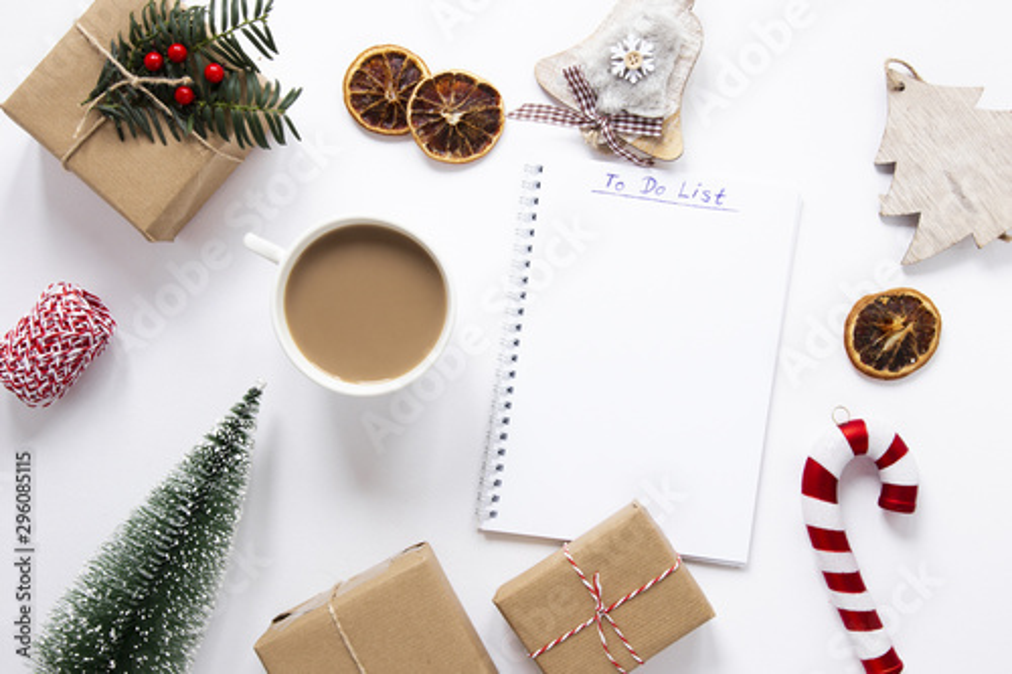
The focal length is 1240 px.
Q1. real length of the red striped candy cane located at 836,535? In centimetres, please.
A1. ~14.0 centimetres

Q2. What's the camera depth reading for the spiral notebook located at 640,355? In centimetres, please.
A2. ~70.6 centimetres

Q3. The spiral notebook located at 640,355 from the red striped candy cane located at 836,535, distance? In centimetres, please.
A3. ~15.0 centimetres

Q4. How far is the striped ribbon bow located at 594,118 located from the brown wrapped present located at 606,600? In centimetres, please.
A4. ~26.6 centimetres

